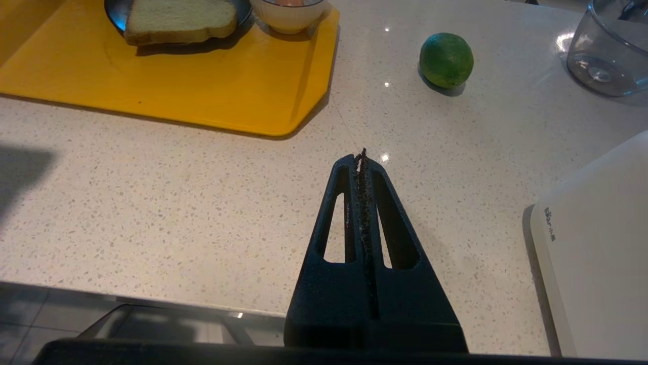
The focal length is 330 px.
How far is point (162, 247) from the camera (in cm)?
30.4
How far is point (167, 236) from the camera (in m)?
0.310
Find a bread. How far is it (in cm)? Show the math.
Pixel: (165, 21)
Opposite edges: (126, 22), (236, 22)
Span in pixels = 236 − 126 = 110 px
Real span ≈ 13.3 cm
Distance = focal length × real span / span in pixels = 330 × 13.3 / 110 = 39.9 cm
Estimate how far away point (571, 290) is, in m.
0.273
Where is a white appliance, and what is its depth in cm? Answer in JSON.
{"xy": [590, 214], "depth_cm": 26.6}
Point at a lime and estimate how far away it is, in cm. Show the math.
Pixel: (446, 61)
Opposite edges: (419, 60), (473, 60)
Span in pixels = 473 − 419 = 54 px
Real span ≈ 6.7 cm
Distance = focal length × real span / span in pixels = 330 × 6.7 / 54 = 40.9 cm
